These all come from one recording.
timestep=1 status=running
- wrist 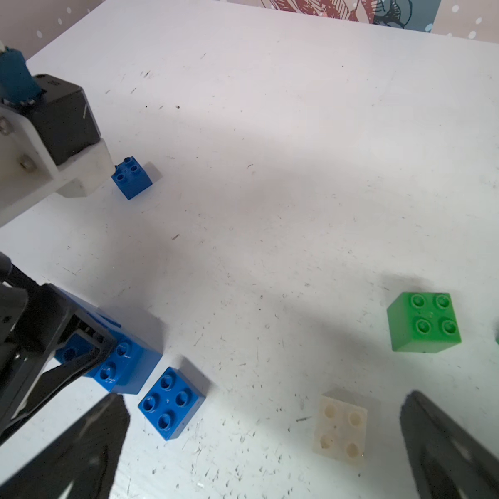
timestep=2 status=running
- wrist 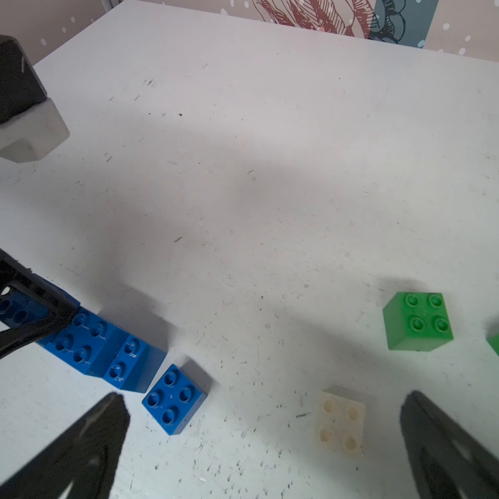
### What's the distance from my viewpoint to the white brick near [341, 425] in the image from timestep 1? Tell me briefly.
Maybe 180mm.

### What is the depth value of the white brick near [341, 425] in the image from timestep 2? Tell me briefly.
Estimated at 185mm.

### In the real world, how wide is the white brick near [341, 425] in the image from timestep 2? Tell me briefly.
Close to 32mm.

